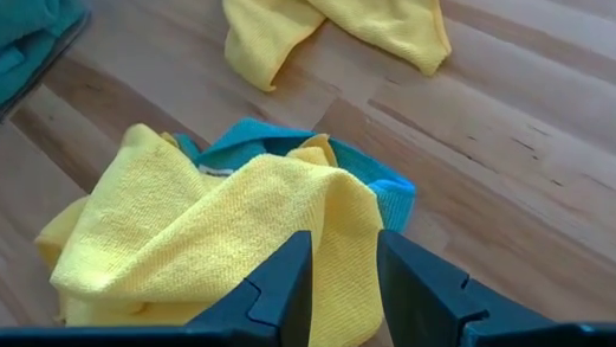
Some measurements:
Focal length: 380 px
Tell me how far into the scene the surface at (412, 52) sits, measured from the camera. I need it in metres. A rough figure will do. 0.27
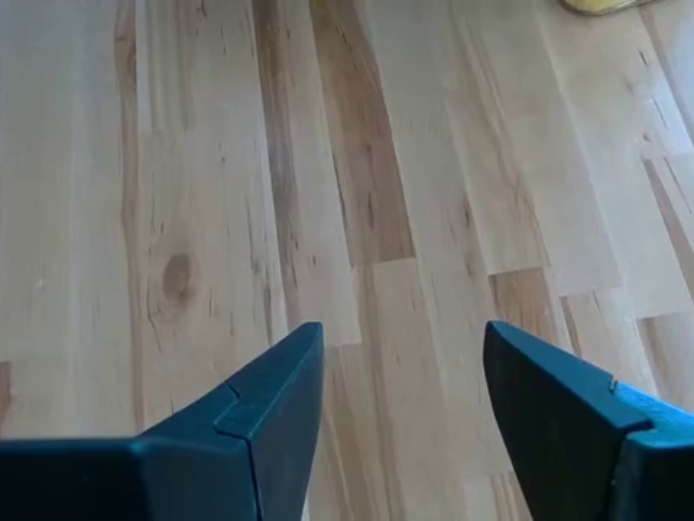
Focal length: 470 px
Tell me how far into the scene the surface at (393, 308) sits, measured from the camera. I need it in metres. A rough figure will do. 0.30
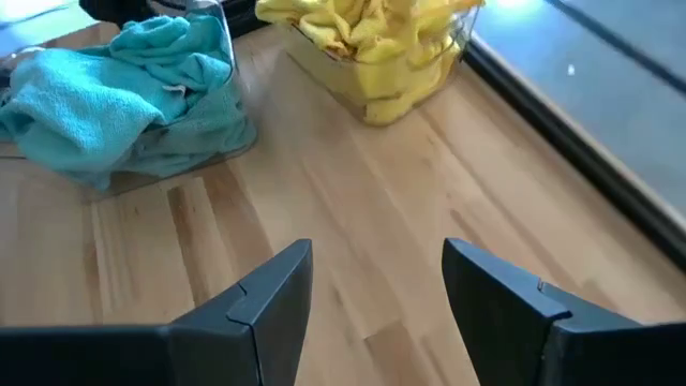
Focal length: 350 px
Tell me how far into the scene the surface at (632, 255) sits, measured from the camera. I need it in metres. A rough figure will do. 0.31
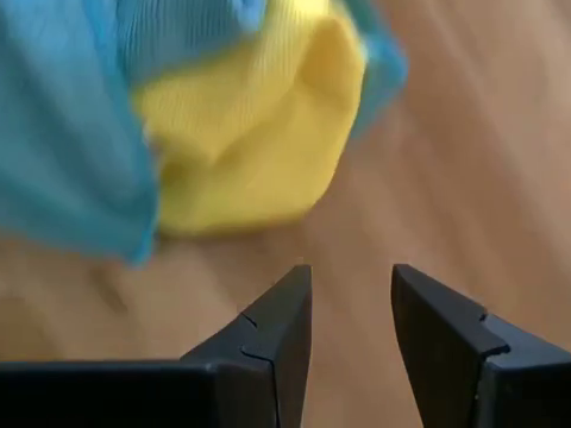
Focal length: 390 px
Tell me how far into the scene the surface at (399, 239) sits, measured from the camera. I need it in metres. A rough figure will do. 0.20
